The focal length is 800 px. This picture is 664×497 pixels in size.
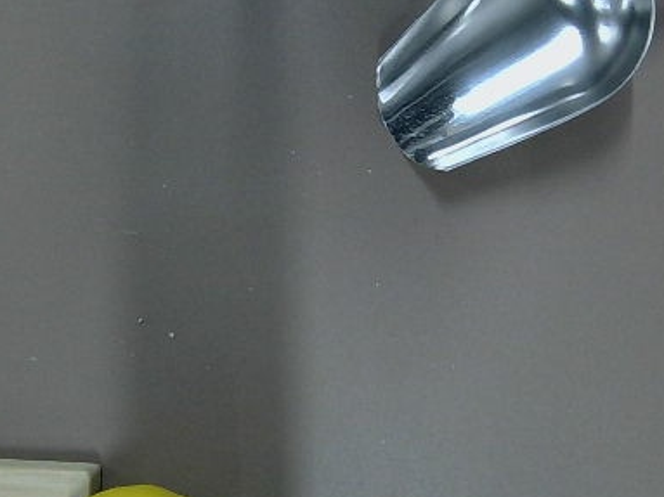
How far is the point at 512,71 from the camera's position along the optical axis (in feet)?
1.351

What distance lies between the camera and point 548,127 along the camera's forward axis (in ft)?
1.325

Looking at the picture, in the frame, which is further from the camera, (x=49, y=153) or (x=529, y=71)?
(x=49, y=153)

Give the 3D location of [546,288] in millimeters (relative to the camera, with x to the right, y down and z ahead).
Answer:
(117, 22, 431)

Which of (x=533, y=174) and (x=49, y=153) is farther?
(x=49, y=153)

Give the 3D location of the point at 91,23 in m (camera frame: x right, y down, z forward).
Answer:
(-0.135, -0.126, 0.462)

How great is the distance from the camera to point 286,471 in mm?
443

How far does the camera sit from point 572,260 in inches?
16.93

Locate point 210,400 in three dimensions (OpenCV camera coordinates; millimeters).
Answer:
(-67, 85, 448)

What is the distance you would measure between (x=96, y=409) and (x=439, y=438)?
19.2cm

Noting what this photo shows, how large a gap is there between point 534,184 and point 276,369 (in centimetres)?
17.5

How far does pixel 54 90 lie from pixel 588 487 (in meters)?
0.369

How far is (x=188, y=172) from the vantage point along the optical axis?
453 mm

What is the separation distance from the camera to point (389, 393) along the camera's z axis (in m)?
0.438

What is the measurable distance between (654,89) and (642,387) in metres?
0.162

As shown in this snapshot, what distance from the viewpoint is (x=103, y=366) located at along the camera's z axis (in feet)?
1.492

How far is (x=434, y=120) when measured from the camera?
423 mm

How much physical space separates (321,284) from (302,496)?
4.63 inches

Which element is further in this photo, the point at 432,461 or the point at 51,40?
the point at 51,40

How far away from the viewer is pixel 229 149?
0.451 meters
